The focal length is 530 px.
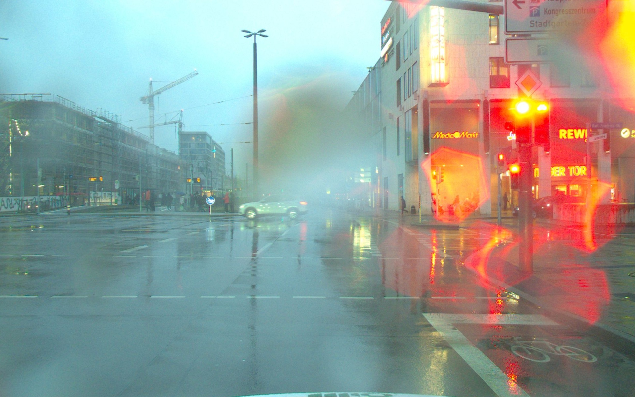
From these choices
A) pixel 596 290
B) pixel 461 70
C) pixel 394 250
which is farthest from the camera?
pixel 394 250

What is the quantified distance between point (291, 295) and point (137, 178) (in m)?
40.3

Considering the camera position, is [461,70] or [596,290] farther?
[461,70]

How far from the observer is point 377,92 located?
55955mm

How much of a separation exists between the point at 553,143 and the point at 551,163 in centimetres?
434

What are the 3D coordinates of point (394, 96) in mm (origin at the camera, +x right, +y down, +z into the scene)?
(7471, -9837, 55682)

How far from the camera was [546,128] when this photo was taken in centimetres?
4505

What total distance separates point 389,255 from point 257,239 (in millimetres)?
20861

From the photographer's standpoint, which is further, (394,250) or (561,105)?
(394,250)

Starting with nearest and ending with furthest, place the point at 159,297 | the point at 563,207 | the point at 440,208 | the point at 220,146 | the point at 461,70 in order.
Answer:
the point at 159,297 < the point at 461,70 < the point at 563,207 < the point at 220,146 < the point at 440,208

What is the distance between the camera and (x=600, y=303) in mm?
7559

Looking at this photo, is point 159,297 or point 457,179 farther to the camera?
point 457,179

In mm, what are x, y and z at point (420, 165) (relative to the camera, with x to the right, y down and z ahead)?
(8356, -2444, 45766)

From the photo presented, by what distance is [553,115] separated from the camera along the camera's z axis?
1918 inches

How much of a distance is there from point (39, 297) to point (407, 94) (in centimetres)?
5088

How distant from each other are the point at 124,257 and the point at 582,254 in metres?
10.9

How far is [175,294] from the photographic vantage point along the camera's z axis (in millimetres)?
7994

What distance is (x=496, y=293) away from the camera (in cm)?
823

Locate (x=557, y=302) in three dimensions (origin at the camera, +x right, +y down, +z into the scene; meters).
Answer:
(3.37, 1.46, 7.67)

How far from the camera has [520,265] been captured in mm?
11259

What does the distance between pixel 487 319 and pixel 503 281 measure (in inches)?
130

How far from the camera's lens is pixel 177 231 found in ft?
127

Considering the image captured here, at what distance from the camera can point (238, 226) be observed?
39495 mm
